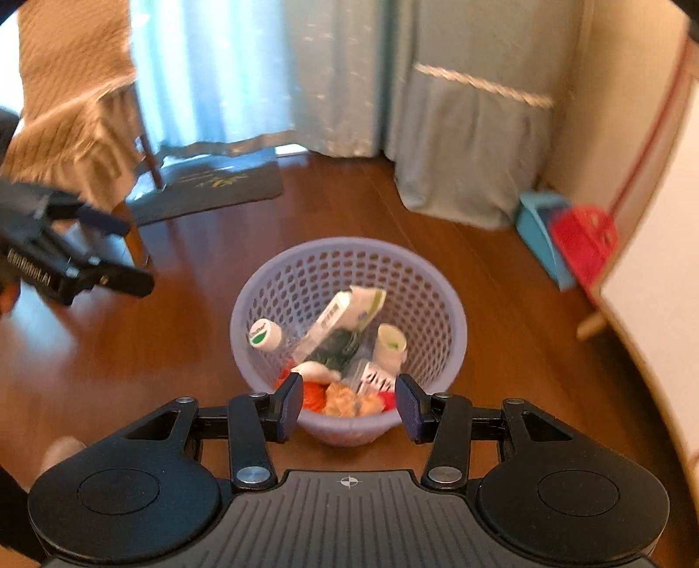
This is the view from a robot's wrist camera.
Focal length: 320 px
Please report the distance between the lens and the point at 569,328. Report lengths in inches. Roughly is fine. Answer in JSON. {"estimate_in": 22}
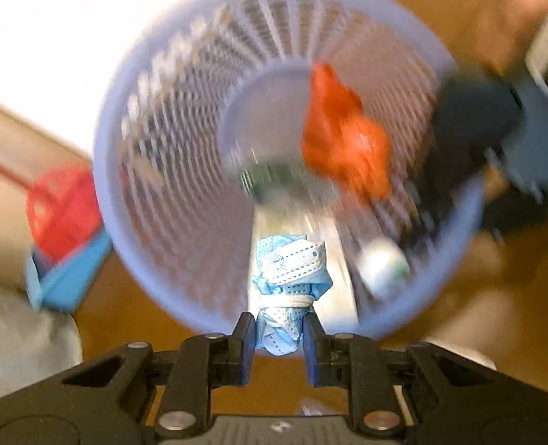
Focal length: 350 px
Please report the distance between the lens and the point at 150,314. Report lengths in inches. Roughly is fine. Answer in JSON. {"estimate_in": 19}
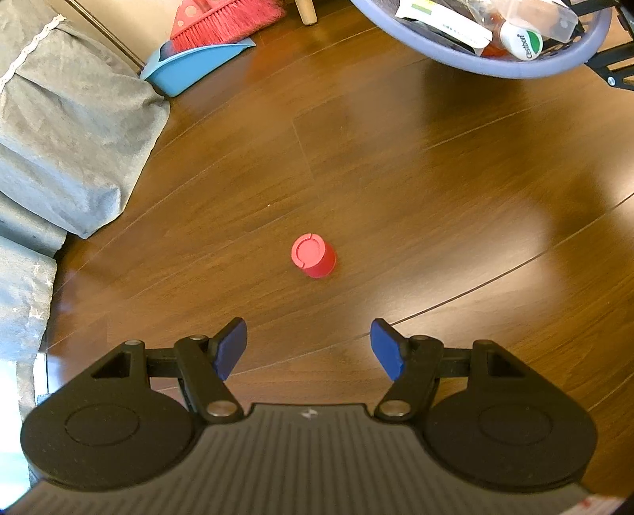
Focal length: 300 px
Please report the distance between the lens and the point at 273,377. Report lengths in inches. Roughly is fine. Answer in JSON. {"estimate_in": 10}
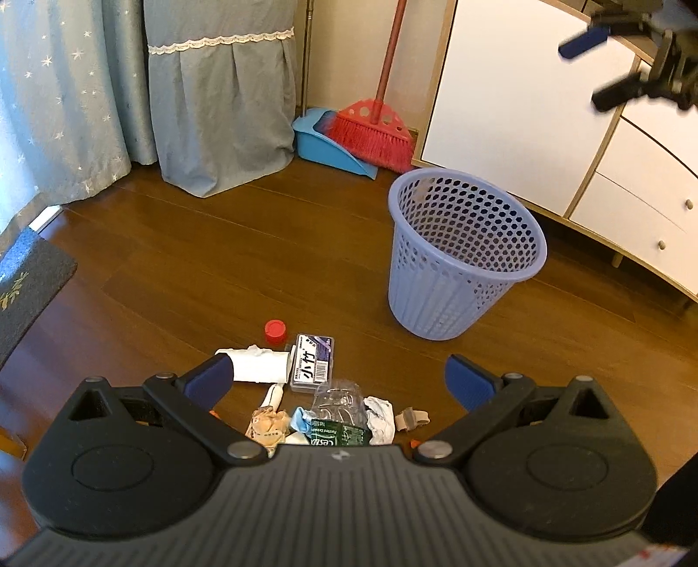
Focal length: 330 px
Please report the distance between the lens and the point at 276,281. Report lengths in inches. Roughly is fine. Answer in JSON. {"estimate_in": 21}
